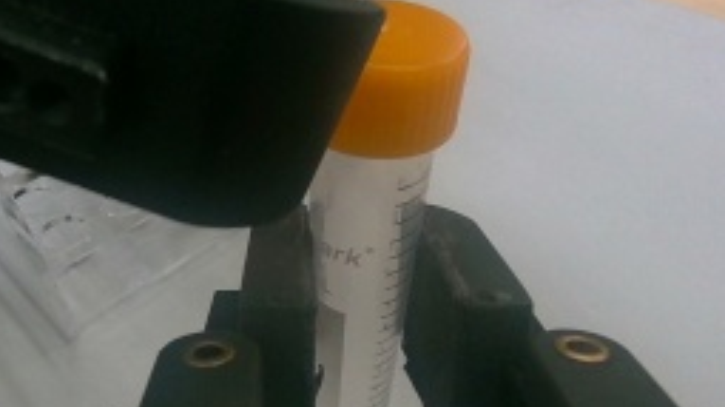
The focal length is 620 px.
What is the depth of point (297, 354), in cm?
7.7
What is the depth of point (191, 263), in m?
0.241
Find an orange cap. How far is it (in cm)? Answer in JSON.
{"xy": [402, 112], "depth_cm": 6.9}
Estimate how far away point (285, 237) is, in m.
0.089
